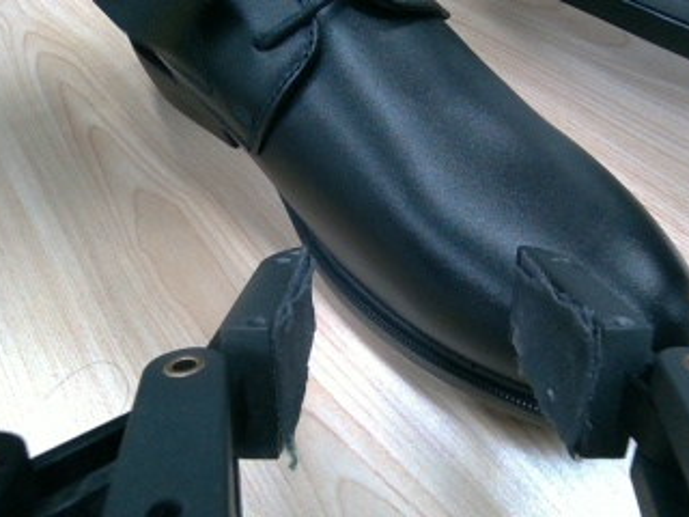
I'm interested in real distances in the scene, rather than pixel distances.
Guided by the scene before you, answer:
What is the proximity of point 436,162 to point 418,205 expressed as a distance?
0.011 meters

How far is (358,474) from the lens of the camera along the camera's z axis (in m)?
0.146

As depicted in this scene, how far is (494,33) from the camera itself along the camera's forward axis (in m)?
0.233

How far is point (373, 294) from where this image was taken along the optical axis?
150 millimetres

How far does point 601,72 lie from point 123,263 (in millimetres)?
230

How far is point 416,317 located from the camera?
12.7 centimetres

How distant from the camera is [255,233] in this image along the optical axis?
19.9 cm

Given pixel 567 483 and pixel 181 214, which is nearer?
pixel 567 483

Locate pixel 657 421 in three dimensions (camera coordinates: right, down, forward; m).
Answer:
(0.044, 0.023, 0.062)

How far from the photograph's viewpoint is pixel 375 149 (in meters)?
0.115

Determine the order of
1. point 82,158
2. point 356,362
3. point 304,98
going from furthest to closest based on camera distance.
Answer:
1. point 82,158
2. point 356,362
3. point 304,98

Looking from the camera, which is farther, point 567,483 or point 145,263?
point 145,263

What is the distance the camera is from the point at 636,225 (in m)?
0.104

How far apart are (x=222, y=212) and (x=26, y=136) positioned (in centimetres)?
13.4

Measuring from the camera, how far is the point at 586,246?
0.322 feet

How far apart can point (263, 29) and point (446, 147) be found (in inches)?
3.05

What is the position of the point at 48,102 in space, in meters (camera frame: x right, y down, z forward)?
(-0.164, -0.087, 0.270)
